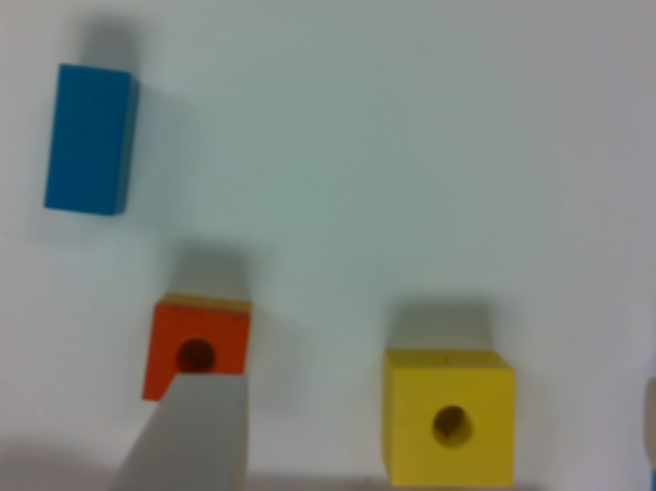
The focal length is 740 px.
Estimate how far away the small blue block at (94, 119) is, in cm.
30.6
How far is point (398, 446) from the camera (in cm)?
30.6
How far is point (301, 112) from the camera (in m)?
0.332
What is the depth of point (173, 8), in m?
0.331
